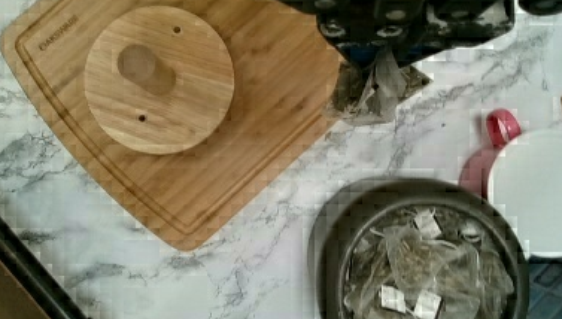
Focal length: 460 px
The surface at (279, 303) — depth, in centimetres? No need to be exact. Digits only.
48

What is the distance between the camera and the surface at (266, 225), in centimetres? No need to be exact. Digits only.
48

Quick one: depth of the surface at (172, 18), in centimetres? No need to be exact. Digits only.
45

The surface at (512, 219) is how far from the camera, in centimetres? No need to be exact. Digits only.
40

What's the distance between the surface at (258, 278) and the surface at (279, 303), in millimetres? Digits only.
34

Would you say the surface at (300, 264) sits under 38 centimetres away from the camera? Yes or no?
no

